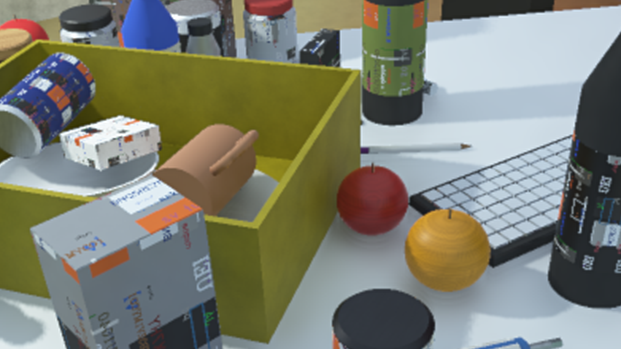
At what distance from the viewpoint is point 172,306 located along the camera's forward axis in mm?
533

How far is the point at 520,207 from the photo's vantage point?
790mm

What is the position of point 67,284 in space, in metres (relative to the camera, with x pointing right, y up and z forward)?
(-0.156, -0.070, 0.493)

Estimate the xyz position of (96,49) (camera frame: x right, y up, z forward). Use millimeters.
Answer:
(-249, 144, 920)

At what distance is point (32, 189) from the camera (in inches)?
25.75

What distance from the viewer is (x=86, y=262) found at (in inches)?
18.61

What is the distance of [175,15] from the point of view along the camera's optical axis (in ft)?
3.376

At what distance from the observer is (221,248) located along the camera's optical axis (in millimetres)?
615

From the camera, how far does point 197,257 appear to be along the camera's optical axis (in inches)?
20.97

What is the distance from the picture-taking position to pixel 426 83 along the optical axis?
103.1cm

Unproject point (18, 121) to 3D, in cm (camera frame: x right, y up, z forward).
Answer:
(-30.0, 5.4, 80.5)

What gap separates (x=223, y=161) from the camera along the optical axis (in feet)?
2.412
